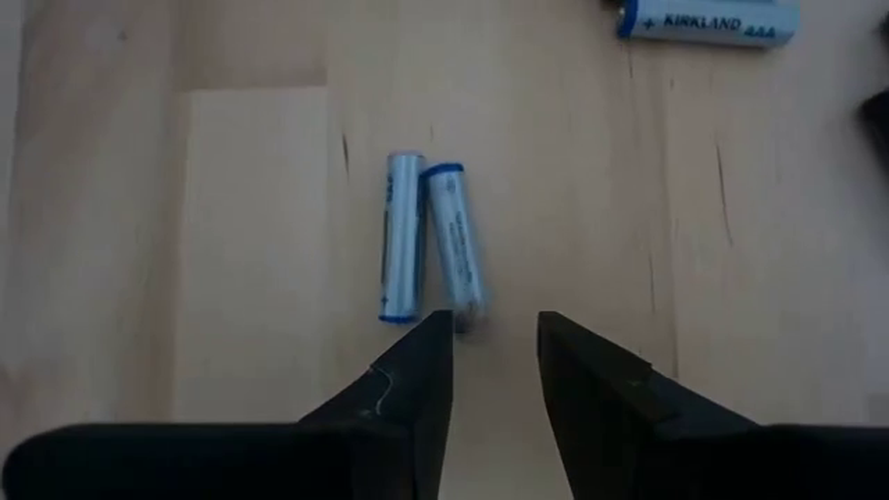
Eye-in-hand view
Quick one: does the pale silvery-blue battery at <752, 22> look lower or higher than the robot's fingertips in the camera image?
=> higher
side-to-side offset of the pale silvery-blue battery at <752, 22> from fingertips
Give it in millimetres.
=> right 67 mm
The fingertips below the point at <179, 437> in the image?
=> no
